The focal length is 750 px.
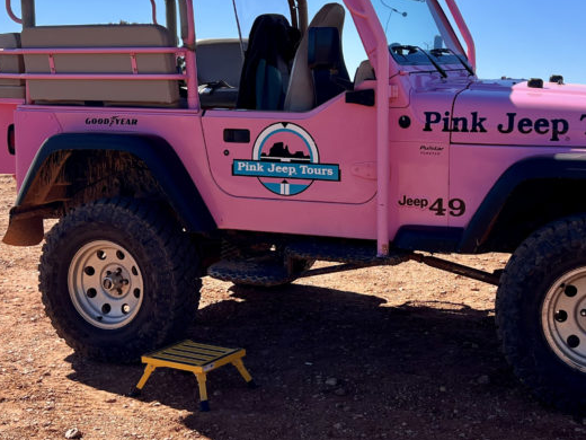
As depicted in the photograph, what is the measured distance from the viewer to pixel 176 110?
15.0ft

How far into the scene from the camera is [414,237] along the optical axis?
4033 millimetres

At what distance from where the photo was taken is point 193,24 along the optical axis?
442cm

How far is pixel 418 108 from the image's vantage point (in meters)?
3.93

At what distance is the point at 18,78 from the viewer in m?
4.97

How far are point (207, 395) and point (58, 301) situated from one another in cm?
126

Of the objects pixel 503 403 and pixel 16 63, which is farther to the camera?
pixel 16 63

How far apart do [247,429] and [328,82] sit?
6.40ft

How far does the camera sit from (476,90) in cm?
399

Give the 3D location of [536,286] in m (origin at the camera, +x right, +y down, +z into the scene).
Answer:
(1.20, 0.33, 3.63)

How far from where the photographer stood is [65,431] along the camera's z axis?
383 centimetres

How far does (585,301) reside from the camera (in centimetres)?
367

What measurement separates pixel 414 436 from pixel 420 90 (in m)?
1.79

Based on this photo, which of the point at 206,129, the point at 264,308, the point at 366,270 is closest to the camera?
the point at 206,129

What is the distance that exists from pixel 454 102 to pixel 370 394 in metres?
1.64

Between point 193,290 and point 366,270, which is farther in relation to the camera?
point 366,270

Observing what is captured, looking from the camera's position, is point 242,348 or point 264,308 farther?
point 264,308

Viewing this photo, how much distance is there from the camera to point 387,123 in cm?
391

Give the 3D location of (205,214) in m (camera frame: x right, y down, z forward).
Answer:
(-0.51, -0.04, 4.58)

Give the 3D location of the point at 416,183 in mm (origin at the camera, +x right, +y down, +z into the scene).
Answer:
(670, -199, 4019)

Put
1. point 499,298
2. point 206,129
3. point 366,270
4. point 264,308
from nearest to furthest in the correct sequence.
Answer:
point 499,298, point 206,129, point 264,308, point 366,270

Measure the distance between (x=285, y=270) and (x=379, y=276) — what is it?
2390 mm

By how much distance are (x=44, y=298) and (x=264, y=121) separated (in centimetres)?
180
